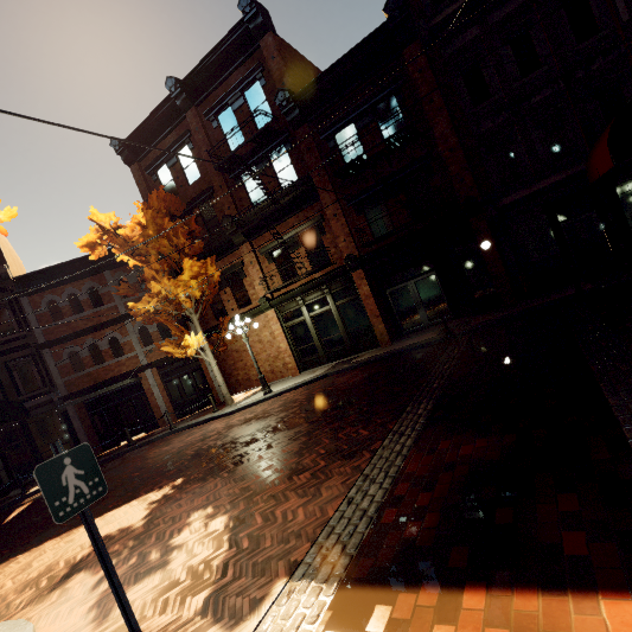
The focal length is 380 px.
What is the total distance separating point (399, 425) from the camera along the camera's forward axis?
6778 millimetres

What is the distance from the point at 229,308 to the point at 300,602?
1790 cm

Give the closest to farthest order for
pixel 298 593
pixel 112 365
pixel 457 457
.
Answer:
pixel 298 593 → pixel 457 457 → pixel 112 365

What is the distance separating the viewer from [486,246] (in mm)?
13565

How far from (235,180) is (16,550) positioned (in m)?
15.9

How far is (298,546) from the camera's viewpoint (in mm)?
4199

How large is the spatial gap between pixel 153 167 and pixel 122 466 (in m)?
15.4

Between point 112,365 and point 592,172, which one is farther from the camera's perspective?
point 112,365

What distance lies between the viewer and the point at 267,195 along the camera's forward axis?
1804cm

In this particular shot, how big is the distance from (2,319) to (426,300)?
800 inches

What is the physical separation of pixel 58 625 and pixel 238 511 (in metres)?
2.47

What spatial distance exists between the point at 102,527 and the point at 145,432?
13.0 metres

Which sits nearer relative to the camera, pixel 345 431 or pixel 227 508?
pixel 227 508

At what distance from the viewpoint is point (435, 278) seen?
52.3 feet

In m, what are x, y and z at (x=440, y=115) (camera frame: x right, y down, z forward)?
(4.43, -7.11, 13.84)

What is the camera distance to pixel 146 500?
8.33m

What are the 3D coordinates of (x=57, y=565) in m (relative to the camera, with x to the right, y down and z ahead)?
(-4.63, 4.47, 6.61)

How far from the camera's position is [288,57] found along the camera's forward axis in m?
17.3

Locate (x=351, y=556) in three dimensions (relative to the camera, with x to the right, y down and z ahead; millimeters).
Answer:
(354, 2395, 3671)

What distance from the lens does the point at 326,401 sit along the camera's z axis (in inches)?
434

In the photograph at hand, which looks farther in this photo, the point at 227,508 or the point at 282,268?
the point at 282,268

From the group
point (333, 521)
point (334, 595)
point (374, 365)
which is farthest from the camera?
point (374, 365)

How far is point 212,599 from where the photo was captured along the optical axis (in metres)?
3.84
